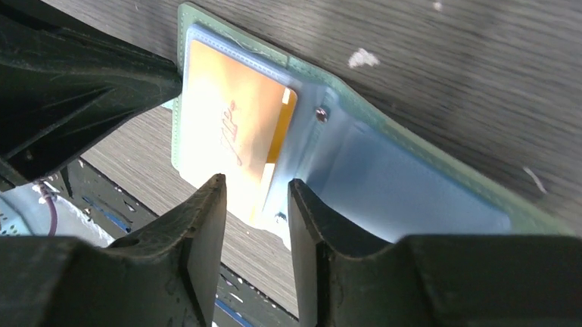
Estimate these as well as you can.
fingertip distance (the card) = 0.034 m.
